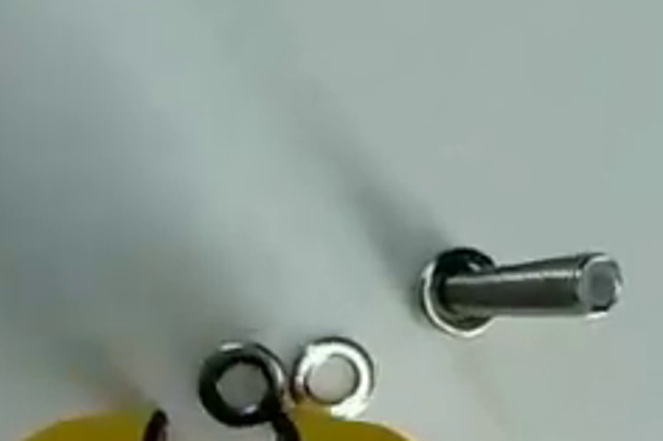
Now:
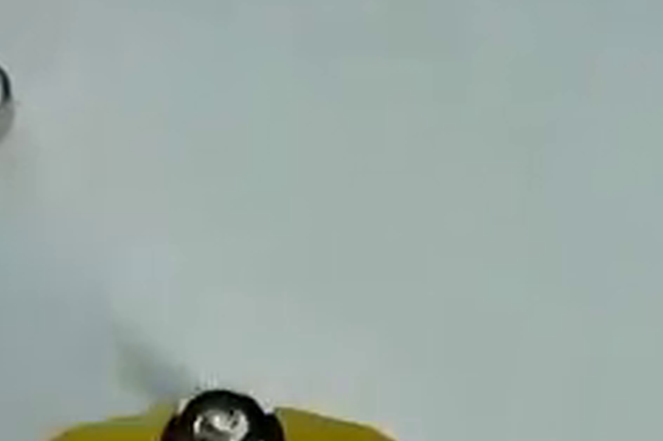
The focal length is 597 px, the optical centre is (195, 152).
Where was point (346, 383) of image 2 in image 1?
[602, 245]
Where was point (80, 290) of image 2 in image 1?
[285, 77]
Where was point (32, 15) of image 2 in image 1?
out of view
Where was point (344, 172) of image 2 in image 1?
out of view
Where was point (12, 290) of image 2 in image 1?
[186, 70]
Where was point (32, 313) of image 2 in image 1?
[214, 103]
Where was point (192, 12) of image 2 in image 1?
out of view
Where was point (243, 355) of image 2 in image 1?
[494, 191]
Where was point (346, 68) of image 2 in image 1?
out of view
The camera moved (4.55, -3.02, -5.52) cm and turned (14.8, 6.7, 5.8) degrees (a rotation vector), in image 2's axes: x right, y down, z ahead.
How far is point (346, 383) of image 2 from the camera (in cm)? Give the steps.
In image 1: (602, 245)
Lens distortion: too large to triangulate
Depth by eye ≈ 19.0 cm
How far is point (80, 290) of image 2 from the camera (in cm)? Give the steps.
In image 1: (285, 77)
Lens distortion: small
Without the rotation = (285, 77) rotated by (-14.8, -6.7, -5.8) degrees = (214, 227)
Disparity in x = 214 - 80 = 134 px
Pixels from centre = 214 - 195 = 19 px
Depth = (focal length × move right - pixels from centre × move ahead) / disparity = (597 × 4.55 - 19 × (-5.52)) / 134 = (2716.35 - (-104.88)) / 134 = 2821.23 / 134 = 21.1 cm
